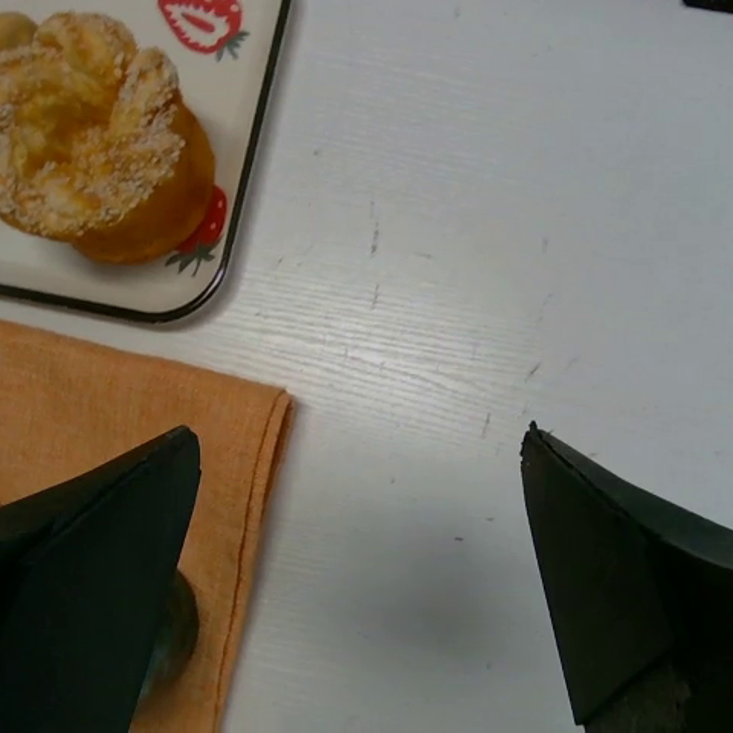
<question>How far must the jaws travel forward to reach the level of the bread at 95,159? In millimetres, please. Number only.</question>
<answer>197</answer>
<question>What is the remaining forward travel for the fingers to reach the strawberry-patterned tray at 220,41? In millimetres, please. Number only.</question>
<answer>331</answer>
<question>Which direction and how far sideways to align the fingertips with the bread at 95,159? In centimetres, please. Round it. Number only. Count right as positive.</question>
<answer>-14</answer>
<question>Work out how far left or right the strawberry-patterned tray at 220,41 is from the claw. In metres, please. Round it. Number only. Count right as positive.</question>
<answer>-0.10</answer>
